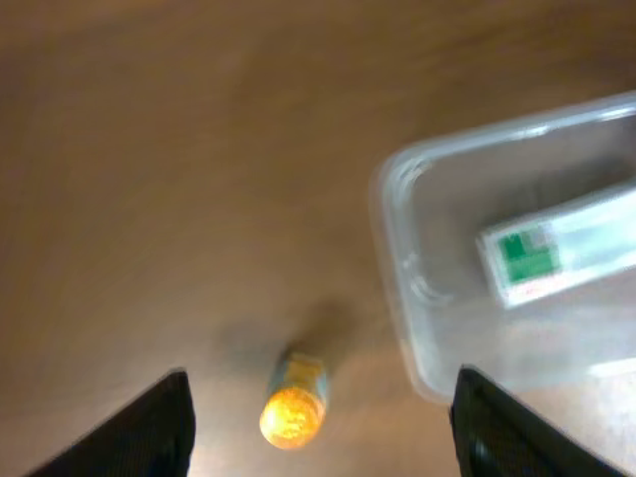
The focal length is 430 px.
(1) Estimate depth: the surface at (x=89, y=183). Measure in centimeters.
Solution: 32
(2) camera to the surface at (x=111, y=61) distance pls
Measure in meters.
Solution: 0.30
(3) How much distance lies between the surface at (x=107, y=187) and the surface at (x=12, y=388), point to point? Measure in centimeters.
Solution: 19
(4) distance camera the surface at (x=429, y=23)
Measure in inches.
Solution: 11
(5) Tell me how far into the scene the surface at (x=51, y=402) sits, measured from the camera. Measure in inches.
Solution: 14
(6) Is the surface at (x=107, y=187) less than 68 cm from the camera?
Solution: Yes.
